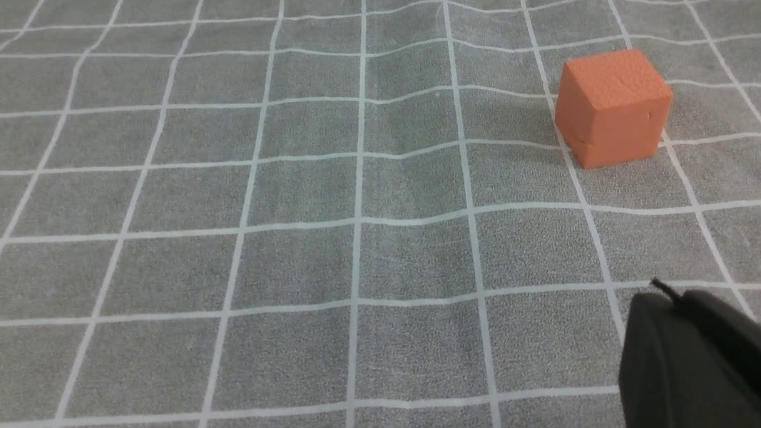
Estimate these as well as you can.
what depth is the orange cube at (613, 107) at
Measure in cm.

26.4

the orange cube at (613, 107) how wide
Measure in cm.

5.2

